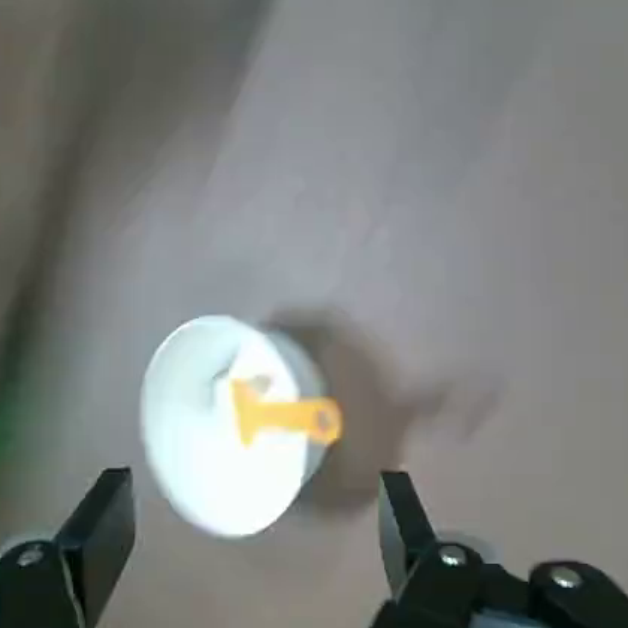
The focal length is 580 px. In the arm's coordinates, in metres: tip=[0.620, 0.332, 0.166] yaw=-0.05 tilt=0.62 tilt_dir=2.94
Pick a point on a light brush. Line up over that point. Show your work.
Light brush: at (286, 417)
Going straight down, the gripper lands at: (464, 385)
Offset right in the image ≈ -0.077 m
Offset up in the image ≈ -0.017 m
Image right, in the arm's axes = (cos(yaw), sin(yaw)) = (cos(-0.05), sin(-0.05)) = (0.999, -0.050)
Image up, in the arm's axes = (-sin(yaw), cos(yaw)) = (0.050, 0.999)
Move = offset right × image right + offset up × image up = -0.077 × (0.999, -0.050) + (-0.017) × (0.050, 0.999) = (-0.078, -0.013) m
Target = tip + move = (0.620, 0.332) + (-0.078, -0.013) = (0.542, 0.319) m
Distance to move = √((-0.078)² + (-0.013)²) = 0.079 m
Already lined up (within 0.02 m)? 0.079 ≥ 0.02, so no
